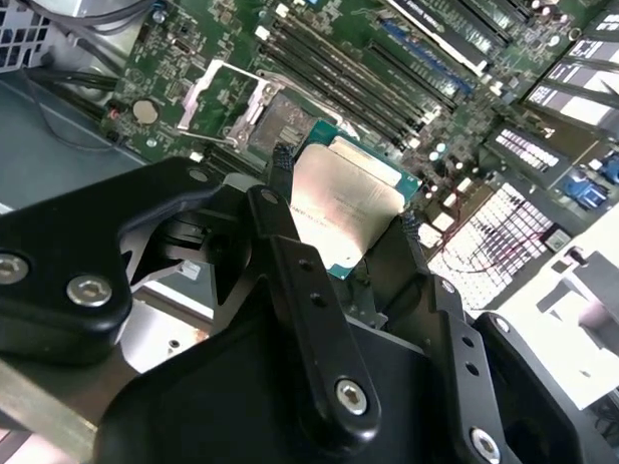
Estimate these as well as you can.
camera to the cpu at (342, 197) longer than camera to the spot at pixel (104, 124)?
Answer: No.
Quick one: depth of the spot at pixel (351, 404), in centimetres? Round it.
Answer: 6
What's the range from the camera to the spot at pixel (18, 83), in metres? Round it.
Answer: 0.32
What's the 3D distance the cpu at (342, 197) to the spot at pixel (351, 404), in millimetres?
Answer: 91
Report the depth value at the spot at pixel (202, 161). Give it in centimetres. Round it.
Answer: 35
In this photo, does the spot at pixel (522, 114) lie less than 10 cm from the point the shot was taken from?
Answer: No.
